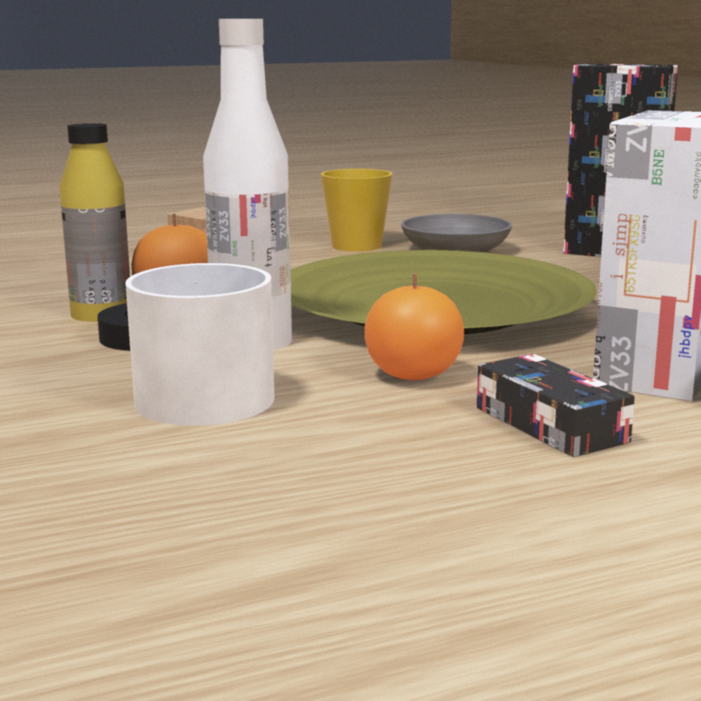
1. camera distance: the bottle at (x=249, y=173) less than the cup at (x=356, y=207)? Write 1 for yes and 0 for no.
1
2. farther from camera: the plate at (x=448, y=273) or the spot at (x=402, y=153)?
It's the spot at (x=402, y=153).
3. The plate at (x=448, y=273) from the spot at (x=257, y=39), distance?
The distance is about 319 millimetres.
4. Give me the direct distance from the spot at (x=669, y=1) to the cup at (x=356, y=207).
Around 3501 millimetres.
